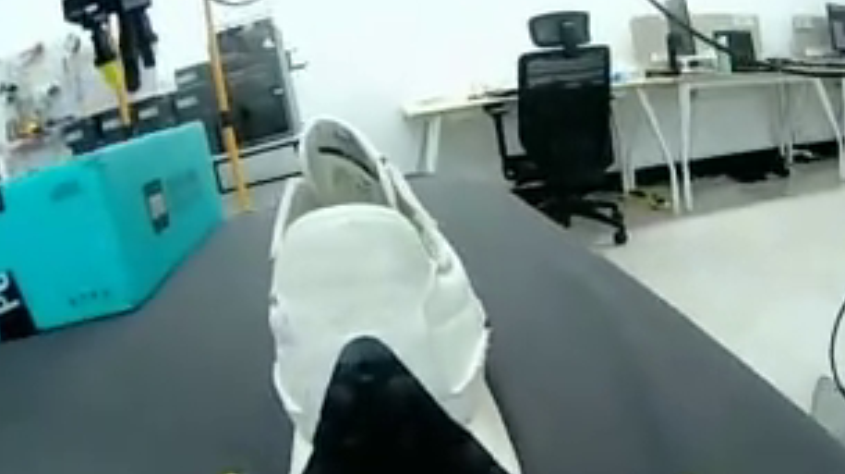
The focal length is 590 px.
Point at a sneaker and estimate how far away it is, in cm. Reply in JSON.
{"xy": [378, 325], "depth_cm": 18.0}
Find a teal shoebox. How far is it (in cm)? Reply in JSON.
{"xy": [65, 245], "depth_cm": 47.1}
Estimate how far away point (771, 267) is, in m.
2.17
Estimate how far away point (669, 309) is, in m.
0.34
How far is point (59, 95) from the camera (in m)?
2.81
